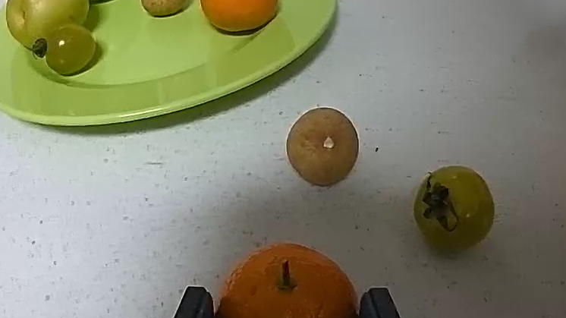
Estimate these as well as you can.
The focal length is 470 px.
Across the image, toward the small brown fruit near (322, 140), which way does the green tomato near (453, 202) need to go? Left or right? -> Left
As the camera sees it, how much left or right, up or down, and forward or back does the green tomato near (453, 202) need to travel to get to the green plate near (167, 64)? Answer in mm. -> Left: 117 mm / up: 67 mm / forward: 83 mm
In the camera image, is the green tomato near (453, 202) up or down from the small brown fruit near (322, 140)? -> Down
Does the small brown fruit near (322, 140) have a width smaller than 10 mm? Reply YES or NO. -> NO
